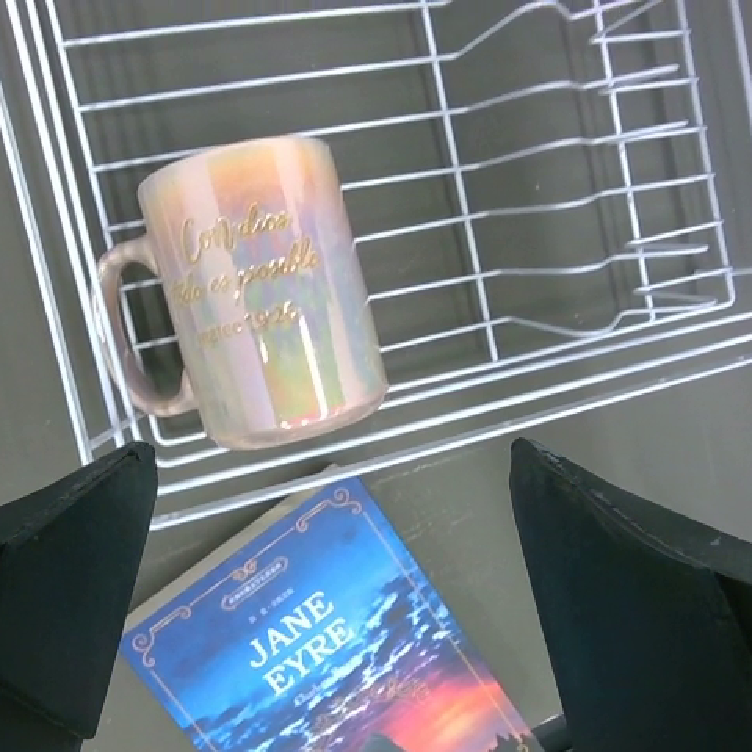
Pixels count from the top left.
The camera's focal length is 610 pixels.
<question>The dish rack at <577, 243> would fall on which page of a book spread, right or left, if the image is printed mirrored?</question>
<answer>Left.</answer>
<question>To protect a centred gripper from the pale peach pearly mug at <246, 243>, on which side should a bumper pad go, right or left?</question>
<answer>Left.</answer>
